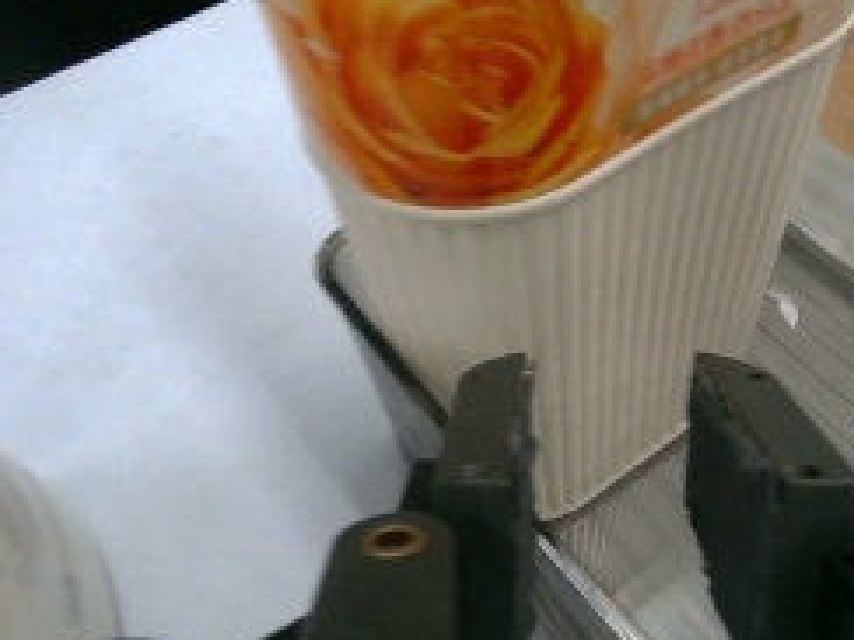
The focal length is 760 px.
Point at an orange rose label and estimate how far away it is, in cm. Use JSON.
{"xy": [488, 68], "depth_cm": 8.9}
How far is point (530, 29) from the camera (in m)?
0.088
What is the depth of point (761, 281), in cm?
18.0
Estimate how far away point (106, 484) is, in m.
0.215
